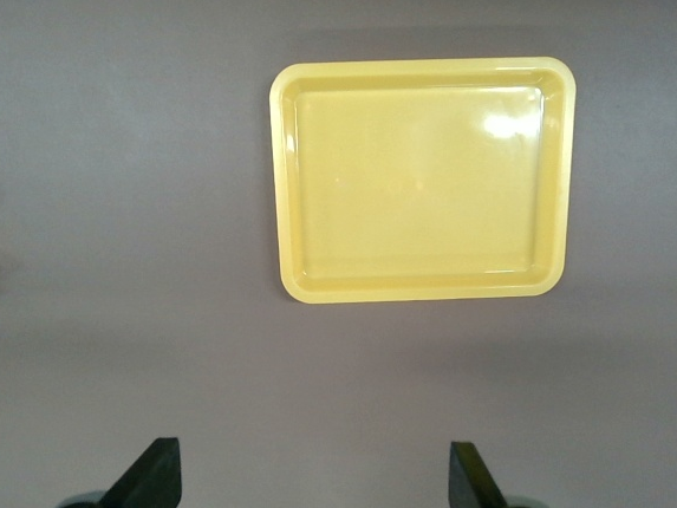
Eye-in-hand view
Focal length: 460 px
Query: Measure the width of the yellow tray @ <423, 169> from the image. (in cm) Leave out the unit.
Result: 33.3
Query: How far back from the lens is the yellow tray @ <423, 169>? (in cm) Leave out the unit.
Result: 53.8
